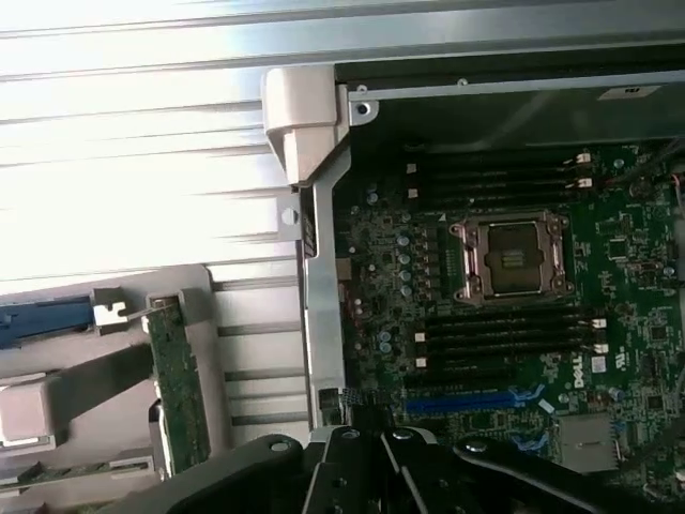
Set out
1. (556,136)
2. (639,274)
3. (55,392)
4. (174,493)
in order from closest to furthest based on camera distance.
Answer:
1. (174,493)
2. (55,392)
3. (556,136)
4. (639,274)

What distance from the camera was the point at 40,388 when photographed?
0.741 feet

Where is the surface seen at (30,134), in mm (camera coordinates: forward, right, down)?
(373, -279, -115)

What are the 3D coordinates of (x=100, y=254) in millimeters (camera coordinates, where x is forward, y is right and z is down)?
(370, -213, -7)

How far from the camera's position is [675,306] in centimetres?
35.5

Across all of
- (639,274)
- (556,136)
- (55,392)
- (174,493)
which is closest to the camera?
(174,493)

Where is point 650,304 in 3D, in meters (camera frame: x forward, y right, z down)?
(0.354, 0.263, 0.036)

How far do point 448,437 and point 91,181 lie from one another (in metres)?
0.38

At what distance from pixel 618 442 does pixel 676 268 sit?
15.6cm

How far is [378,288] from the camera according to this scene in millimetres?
352

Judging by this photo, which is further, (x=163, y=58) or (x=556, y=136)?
(x=163, y=58)

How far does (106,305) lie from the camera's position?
0.33m

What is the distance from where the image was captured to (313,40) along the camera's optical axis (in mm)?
368

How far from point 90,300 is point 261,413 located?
6.62 inches

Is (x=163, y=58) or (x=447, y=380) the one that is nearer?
(x=447, y=380)

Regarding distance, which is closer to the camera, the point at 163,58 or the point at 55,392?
the point at 55,392

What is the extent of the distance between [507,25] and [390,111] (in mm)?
213

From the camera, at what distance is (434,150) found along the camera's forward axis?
34.8 centimetres

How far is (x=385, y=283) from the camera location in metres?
0.35

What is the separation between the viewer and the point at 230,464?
0.09 meters

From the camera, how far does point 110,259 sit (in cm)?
37.0

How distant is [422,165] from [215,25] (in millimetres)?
223

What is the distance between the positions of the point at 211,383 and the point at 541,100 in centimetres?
32.6
